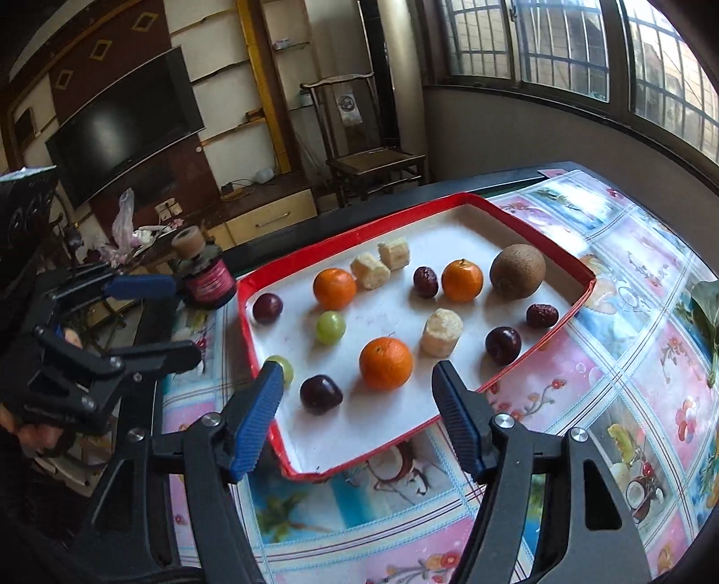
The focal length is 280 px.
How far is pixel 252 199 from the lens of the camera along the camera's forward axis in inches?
64.86

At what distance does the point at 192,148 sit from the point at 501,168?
6.579 ft

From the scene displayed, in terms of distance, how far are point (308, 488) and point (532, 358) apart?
186 mm

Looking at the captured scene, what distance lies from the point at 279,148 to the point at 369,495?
203.8 cm

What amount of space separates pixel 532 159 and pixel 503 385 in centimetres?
143.5

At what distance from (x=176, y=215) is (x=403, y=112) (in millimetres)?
1770

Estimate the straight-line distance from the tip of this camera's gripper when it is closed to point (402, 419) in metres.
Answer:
0.066

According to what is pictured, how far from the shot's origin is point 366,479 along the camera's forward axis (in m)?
0.144

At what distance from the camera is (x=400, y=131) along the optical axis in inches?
61.72

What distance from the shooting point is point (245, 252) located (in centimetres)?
35.2

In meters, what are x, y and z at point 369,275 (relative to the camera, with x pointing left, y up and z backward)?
(-0.011, 0.018, -0.244)

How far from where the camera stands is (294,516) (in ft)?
0.424

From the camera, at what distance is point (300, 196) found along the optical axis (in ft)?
5.347

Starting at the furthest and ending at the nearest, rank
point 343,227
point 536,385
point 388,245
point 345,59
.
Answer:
point 345,59 → point 343,227 → point 388,245 → point 536,385

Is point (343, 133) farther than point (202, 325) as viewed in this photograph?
Yes

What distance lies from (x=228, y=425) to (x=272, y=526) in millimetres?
117

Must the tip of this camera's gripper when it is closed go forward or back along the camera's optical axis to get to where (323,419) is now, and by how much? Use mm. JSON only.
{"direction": "forward", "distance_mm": 47}

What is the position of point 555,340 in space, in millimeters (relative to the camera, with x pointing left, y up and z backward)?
(-166, -37, -184)

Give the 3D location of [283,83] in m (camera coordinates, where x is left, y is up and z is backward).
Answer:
(0.482, 1.411, -1.391)

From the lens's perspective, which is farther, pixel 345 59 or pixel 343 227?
pixel 345 59

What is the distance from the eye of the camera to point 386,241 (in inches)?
10.21

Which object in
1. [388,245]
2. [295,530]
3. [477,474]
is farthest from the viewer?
[388,245]

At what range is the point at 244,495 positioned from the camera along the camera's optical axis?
140 mm

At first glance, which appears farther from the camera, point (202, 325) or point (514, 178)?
point (514, 178)

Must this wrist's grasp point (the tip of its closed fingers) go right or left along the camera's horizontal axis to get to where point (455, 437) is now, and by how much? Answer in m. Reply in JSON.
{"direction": "right", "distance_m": 0.033}

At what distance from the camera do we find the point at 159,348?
0.112m

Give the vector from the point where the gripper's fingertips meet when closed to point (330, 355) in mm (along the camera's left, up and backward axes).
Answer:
(22, -10, -84)
